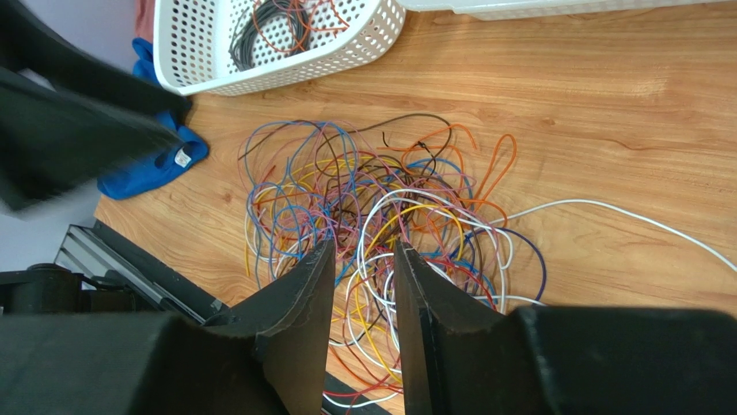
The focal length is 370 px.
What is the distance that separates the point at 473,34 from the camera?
346 mm

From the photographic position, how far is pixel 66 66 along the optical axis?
0.823 ft

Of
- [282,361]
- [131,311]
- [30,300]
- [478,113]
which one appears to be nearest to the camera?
[282,361]

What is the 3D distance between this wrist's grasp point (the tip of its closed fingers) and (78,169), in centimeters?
16.3

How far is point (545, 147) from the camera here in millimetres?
288

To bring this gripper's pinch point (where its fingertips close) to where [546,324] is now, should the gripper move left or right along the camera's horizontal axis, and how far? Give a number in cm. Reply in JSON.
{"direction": "right", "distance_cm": 1.7}

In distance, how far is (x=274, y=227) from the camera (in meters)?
0.409

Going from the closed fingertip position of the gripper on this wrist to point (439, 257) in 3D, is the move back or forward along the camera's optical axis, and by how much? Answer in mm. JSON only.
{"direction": "forward", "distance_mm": 155}

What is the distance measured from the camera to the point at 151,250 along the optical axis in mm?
536

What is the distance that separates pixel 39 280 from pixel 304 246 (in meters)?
0.299

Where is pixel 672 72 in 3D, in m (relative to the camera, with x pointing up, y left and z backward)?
(0.093, -0.215, -0.256)

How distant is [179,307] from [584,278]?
456mm

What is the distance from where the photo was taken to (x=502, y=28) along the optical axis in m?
0.332

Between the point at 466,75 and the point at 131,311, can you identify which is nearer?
the point at 466,75

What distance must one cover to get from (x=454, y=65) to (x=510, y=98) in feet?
0.221

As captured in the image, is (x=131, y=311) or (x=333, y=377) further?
(x=131, y=311)

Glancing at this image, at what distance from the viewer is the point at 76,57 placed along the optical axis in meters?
0.251

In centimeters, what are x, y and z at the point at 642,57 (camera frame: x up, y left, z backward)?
(10.8, -20.3, -26.8)

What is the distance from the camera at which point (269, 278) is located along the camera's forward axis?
0.402 metres

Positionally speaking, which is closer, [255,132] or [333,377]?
[333,377]

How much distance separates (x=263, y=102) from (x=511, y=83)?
1.015ft

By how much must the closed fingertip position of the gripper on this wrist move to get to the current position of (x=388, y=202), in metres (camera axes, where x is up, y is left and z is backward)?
(0.020, -0.023, -0.188)

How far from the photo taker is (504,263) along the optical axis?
0.282 meters

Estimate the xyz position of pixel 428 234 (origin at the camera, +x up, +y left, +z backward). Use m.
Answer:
(-0.024, -0.055, -0.318)

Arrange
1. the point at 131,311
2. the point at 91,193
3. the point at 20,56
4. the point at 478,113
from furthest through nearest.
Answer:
the point at 91,193
the point at 131,311
the point at 478,113
the point at 20,56

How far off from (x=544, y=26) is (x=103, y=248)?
69.6 centimetres

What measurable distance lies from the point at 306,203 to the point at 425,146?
142mm
